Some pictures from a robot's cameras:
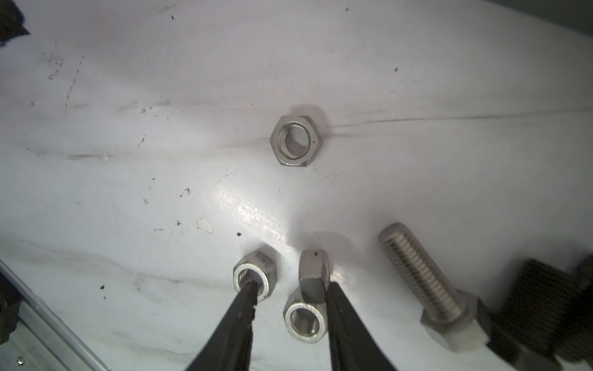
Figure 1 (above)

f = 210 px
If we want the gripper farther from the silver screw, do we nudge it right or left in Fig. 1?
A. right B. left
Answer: B
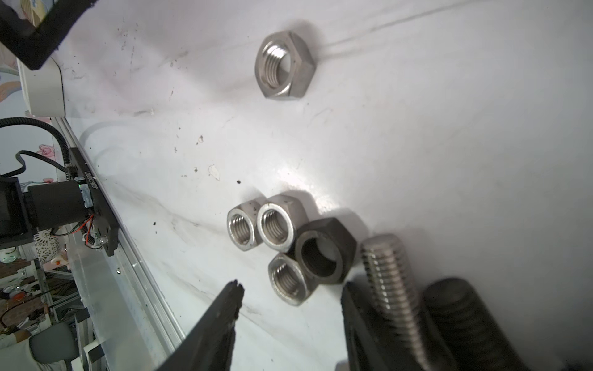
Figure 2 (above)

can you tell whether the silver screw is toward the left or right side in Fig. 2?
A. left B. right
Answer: B
